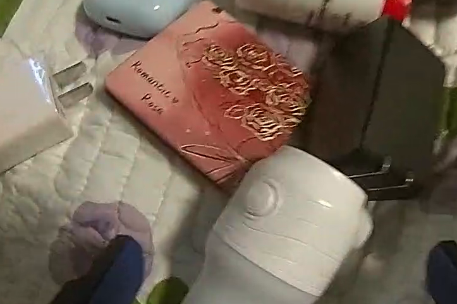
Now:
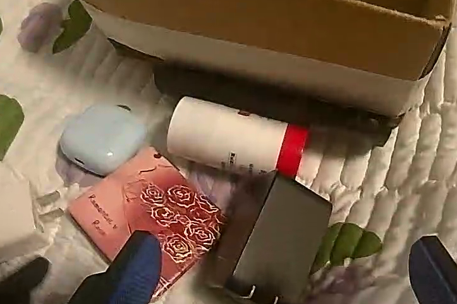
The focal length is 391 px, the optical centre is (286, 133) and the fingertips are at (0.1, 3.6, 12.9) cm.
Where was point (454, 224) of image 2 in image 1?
out of view
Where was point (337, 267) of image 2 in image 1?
out of view
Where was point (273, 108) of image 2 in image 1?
out of view
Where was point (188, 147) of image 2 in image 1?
out of view
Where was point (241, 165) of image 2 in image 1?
[335, 15]
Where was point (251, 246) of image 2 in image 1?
[380, 103]
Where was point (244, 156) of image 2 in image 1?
[340, 2]
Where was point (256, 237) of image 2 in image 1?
[383, 91]
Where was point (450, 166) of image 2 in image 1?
out of view
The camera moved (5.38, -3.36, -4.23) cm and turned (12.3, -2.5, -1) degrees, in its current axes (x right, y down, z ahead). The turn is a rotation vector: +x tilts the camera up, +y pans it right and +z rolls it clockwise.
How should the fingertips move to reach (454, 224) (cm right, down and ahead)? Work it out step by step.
Same point in image 1: out of view, so can't triangulate
Depth by eye ~ 16.5 cm
Right of the camera ~ 7.7 cm
Down from the camera ~ 4.2 cm
Offset = (right, down, depth) - fingertips = (7.7, 4.2, 16.5) - (0.1, 3.6, 12.9) = (7.6, 0.6, 3.6) cm
Between the fingers? no
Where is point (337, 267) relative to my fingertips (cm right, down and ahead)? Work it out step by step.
Same point in image 1: out of view, so can't triangulate
Depth by eye ~ 18.8 cm
Right of the camera ~ 2.6 cm
Down from the camera ~ 6.8 cm
Offset = (right, down, depth) - fingertips = (2.6, 6.8, 18.8) - (0.1, 3.6, 12.9) = (2.5, 3.2, 5.9) cm
Between the fingers? no
